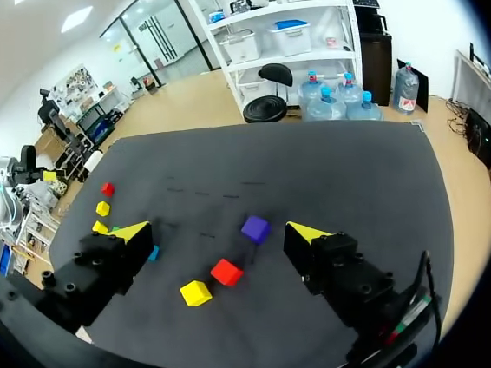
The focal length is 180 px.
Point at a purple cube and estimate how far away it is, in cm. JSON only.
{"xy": [255, 228], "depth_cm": 24.8}
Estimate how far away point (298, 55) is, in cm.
114.2
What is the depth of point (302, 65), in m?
1.435
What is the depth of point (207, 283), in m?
0.240
